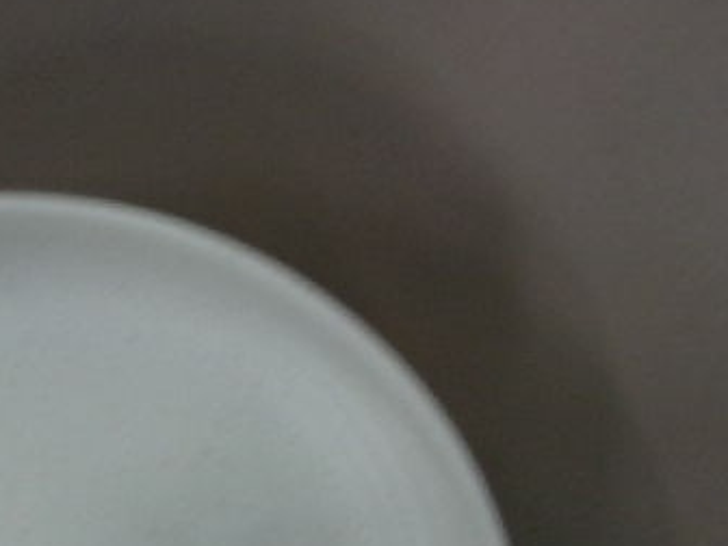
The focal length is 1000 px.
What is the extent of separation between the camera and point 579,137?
203mm

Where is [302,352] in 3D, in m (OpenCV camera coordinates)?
(-0.013, 0.016, 0.208)

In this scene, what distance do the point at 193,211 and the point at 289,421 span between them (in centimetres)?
4.9

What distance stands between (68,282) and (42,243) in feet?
0.053

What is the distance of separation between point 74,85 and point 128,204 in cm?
2.7

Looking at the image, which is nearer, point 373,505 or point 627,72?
point 627,72

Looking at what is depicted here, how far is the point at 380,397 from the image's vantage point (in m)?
0.202

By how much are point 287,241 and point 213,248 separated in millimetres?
31

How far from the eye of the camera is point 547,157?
20.5cm

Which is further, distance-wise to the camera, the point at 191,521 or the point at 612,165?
the point at 191,521

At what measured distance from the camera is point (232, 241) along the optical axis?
21.2 centimetres

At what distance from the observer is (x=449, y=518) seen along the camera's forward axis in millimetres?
209

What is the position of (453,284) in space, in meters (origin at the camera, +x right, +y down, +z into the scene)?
(0.019, 0.002, 0.214)

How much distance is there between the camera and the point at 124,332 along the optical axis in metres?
0.215

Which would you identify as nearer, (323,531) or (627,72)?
(627,72)

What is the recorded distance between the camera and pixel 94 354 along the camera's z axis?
0.711 ft

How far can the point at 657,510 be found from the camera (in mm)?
227

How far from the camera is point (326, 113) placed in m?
0.204

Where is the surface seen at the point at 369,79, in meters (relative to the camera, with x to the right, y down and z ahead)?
(0.001, -0.039, 0.201)

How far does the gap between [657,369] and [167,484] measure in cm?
10.9

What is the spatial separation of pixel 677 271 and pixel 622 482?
4.9 centimetres
